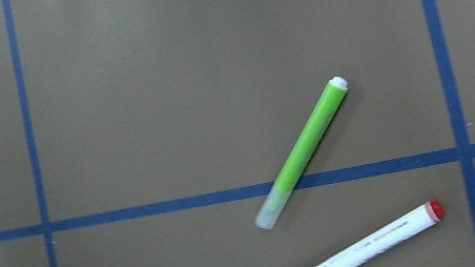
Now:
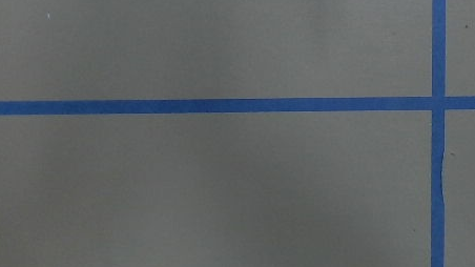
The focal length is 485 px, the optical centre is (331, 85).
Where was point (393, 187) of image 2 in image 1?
out of view
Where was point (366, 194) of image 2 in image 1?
out of view
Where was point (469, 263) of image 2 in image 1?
out of view
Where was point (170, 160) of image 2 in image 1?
out of view
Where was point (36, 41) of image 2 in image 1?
out of view
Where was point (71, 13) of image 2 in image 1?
out of view
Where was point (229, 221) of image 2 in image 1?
out of view
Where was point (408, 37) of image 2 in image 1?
out of view
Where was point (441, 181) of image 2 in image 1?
out of view
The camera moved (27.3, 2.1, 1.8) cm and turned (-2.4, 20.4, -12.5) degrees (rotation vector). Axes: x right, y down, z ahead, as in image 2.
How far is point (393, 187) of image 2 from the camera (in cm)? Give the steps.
Match in image 1: out of view, so can't triangulate
Depth by eye ≈ 36.2 cm
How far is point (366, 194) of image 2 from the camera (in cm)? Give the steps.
Match in image 1: out of view, so can't triangulate
Depth by eye ≈ 36.1 cm
